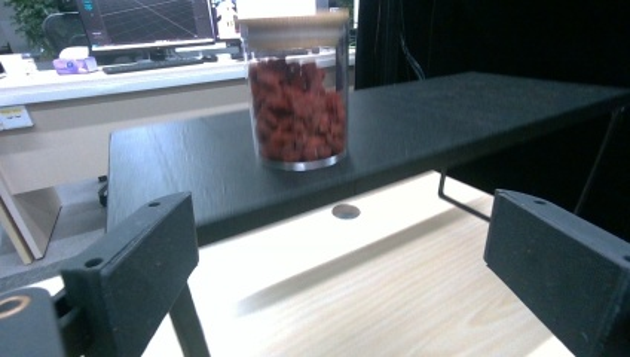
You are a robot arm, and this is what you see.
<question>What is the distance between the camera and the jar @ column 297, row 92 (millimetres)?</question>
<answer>183 millimetres</answer>
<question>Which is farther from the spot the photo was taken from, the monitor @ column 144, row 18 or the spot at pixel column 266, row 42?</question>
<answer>the monitor @ column 144, row 18</answer>
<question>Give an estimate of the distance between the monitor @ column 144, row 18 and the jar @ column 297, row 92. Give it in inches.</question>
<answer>68.2 inches</answer>
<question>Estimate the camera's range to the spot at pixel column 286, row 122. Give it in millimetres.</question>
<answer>188 millimetres</answer>
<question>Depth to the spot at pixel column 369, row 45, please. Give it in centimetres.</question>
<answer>148.5 centimetres</answer>
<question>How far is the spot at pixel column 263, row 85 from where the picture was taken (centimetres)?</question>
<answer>18.5 centimetres</answer>
